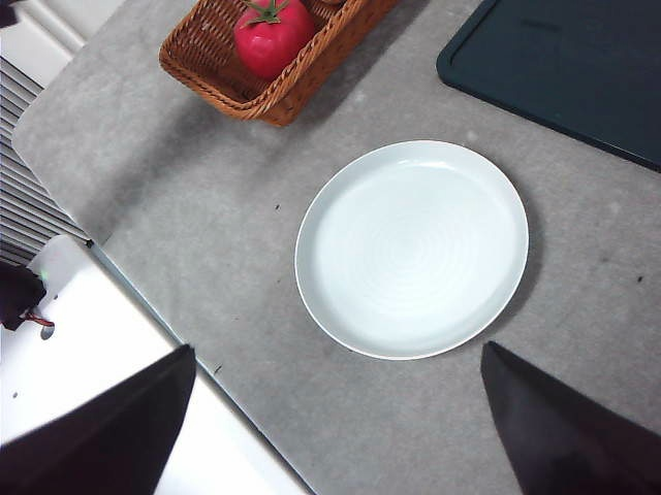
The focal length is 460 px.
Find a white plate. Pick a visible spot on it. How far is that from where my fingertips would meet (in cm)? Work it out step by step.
Where the fingertips would meet: pixel (342, 357), depth ≈ 12.3 cm
White plate: pixel (411, 244), depth ≈ 37.8 cm
Ahead = object depth - fingertip depth = 37.8 - 12.3 = 25.5 cm
Right of the fingertips ≈ 5.8 cm
Down from the fingertips ≈ -3.1 cm
Total distance = √(ahead² + right² + down²) = √(25.5² + 5.8² + (-3.1)²) = 26.3 cm
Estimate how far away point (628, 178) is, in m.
0.337
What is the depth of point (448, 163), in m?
0.387
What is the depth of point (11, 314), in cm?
51.0
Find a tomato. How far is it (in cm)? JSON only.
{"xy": [272, 31], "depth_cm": 43.9}
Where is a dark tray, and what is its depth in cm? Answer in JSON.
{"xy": [572, 66], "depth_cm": 38.3}
